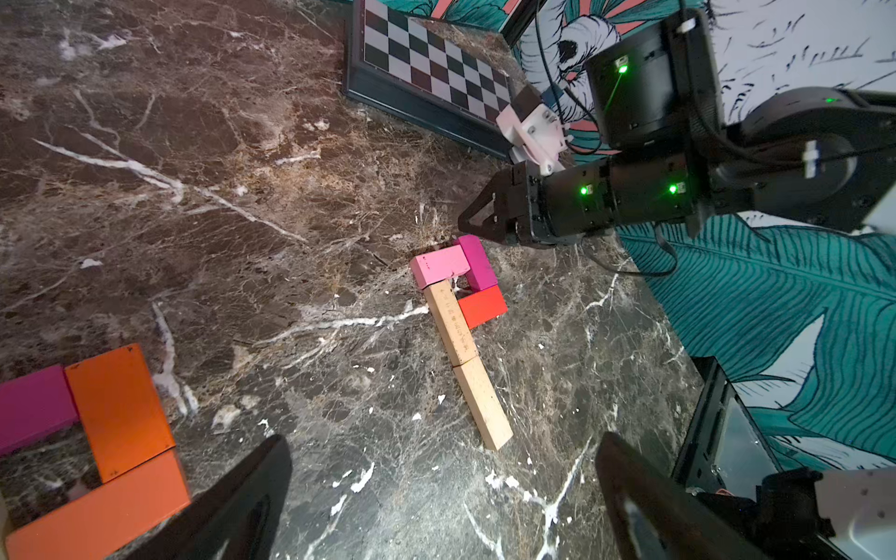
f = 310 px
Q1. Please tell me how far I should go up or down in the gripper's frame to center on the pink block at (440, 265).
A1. The gripper's vertical error to the pink block at (440, 265), expressed in its own frame, is 5.0 cm down.

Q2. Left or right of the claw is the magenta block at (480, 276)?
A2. The answer is right.

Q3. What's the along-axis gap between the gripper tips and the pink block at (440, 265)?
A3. Roughly 22.5 cm.

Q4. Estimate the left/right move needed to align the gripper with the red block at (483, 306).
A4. Maybe 4.5 cm right.

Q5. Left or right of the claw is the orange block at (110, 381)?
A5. Should be left.

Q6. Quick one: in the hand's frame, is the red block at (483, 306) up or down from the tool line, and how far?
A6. The gripper's vertical error to the red block at (483, 306), expressed in its own frame, is 9.0 cm down.

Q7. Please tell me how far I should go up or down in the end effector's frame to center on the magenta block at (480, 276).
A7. Move the gripper 7.1 cm down.

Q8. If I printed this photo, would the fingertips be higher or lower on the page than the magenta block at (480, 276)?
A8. In the photo, the fingertips appear lower than the magenta block at (480, 276).

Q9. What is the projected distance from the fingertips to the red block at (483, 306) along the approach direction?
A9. Around 21.5 cm to go.

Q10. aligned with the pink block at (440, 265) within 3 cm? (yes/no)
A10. no

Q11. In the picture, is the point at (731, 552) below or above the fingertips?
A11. In the picture, the point at (731, 552) is below the fingertips.

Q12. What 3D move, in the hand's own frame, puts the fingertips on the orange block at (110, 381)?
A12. It's 18.0 cm left, 4.0 cm down and 6.5 cm forward.

